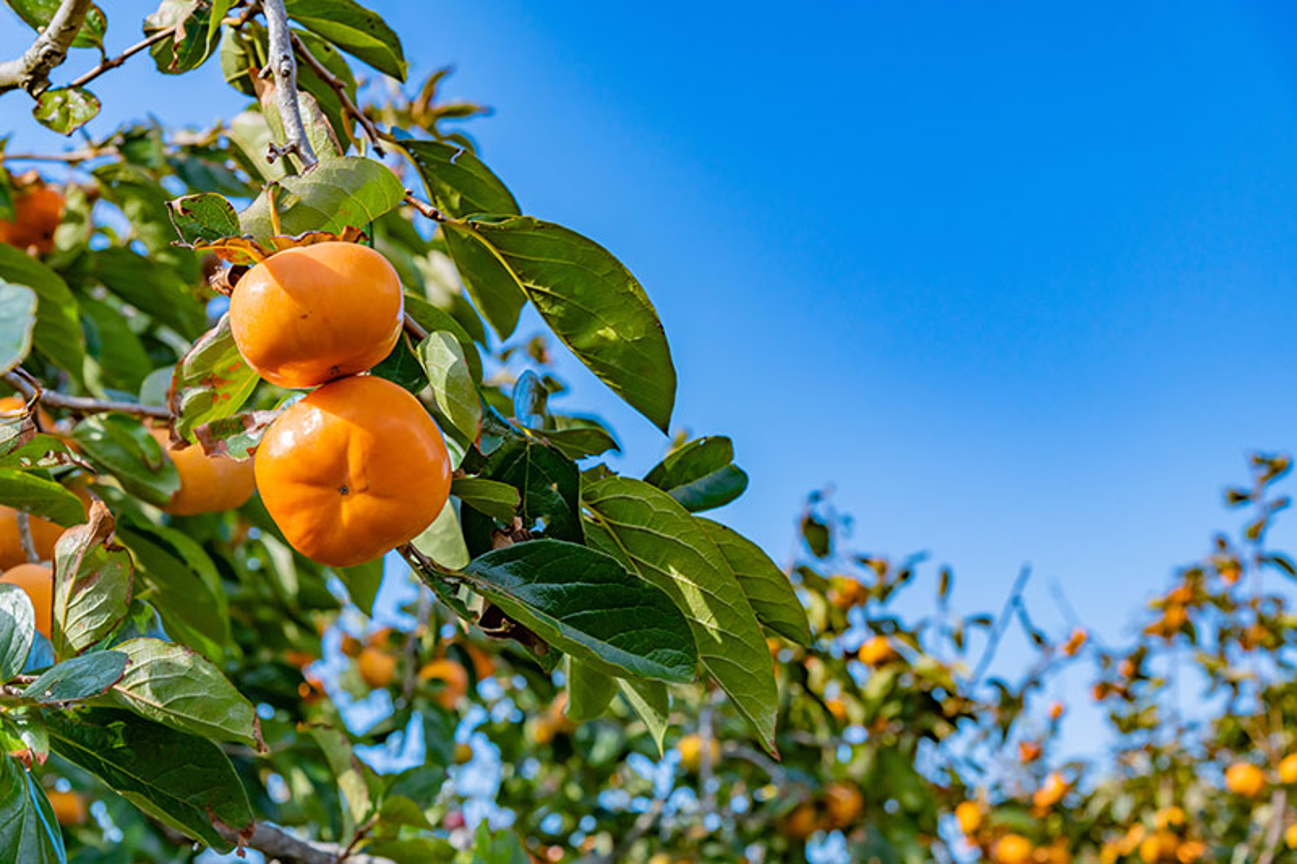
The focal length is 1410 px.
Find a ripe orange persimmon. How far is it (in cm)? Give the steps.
Location: (352, 470)
Edge pixels: (271, 514), (436, 428)
Size in the image = √((436 − 271)² + (514 − 428)²) = 186 px
Real size ≈ 6.7 cm
Depth = focal length × real size ÷ size in the image = 1410 × 6.7 ÷ 186 = 50.8 cm
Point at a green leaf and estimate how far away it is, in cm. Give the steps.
Location: (693, 587)
Edge pixels: (608, 477), (774, 749)
Size in the image = √((774 − 608)² + (749 − 477)²) = 319 px
Real size ≈ 13.1 cm
Depth = focal length × real size ÷ size in the image = 1410 × 13.1 ÷ 319 = 57.9 cm
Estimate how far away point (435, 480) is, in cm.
51.0
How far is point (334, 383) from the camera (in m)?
0.52
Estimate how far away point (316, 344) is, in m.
0.49
